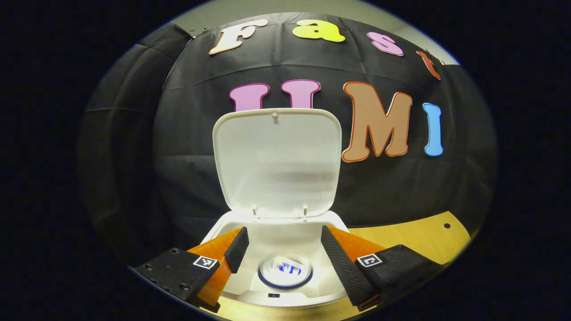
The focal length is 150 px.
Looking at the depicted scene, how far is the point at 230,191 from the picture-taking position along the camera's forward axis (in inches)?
8.29

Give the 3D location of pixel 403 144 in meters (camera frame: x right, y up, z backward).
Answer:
(0.450, 0.076, -0.397)

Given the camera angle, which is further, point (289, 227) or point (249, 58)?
point (249, 58)

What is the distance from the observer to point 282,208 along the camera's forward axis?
0.731 ft

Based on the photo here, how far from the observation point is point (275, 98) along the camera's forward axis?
40.7cm

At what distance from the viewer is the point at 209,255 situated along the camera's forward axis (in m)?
0.070

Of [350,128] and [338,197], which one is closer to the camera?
[350,128]

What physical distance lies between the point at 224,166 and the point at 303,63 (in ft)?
1.484

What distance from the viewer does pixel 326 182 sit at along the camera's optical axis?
0.675 ft

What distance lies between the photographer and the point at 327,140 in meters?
0.185

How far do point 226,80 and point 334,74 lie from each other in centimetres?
38.6

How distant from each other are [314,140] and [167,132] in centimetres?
64.0

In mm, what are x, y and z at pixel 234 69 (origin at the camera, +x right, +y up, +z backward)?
(-191, 391, -393)

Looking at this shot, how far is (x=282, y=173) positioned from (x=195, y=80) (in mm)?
609

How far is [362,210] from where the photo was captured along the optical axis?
488mm

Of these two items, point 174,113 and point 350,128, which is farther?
point 174,113

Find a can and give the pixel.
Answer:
[285,273]

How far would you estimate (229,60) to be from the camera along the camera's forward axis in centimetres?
38.5
